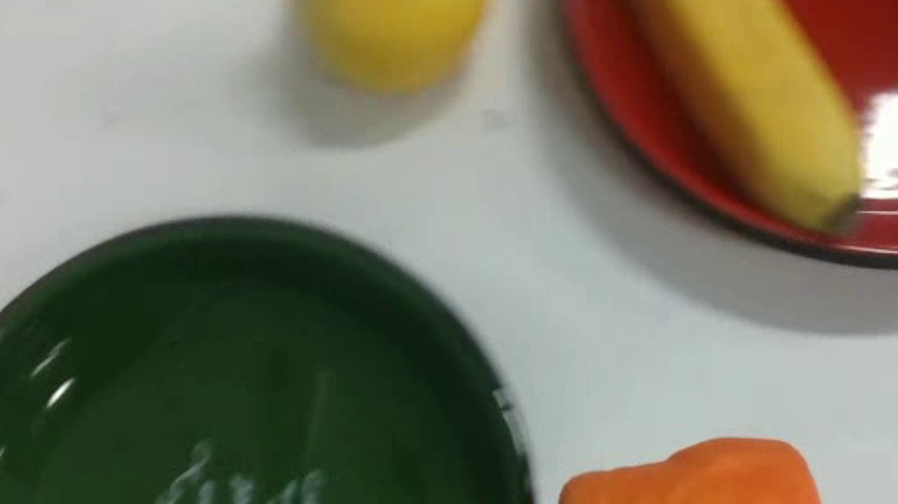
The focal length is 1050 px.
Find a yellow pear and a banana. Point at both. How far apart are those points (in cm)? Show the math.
Yellow pear: at (390, 26), depth ~ 35.2 cm
Banana: at (748, 87), depth ~ 34.4 cm
Gap in the image plane ~ 11.9 cm
Depth gap = 35.2 - 34.4 = 0.8 cm
Straight-line distance = sqrt(gap in the image plane**2 + depth gap**2) = sqrt(11.9**2 + 0.8**2) = 11.9 cm
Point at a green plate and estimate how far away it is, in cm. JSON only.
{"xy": [104, 499], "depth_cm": 36.9}
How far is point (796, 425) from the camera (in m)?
0.362
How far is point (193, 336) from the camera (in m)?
0.377
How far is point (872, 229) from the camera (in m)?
0.359
